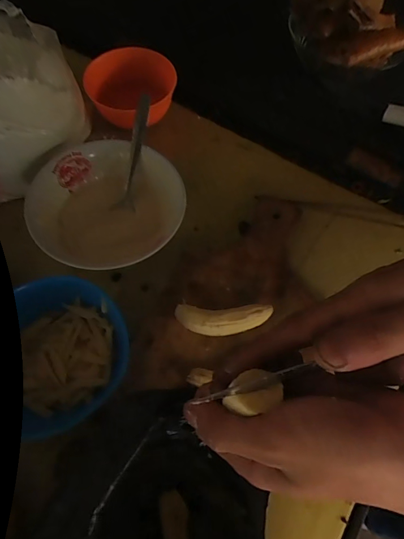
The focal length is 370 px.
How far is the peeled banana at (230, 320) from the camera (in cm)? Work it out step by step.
Opposite edges: (174, 316), (271, 316)
True size ≈ 9.3 cm
Size in the image = 271 - 174 = 97 px
Depth = focal length · true size / size in the image = 370 · 9.3 / 97 = 35.5 cm
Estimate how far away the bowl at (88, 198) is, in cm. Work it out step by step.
Opposite edges: (24, 205), (186, 205)
True size ≈ 17.4 cm
Size in the image = 186 - 24 = 162 px
Depth = focal length · true size / size in the image = 370 · 17.4 / 162 = 39.7 cm
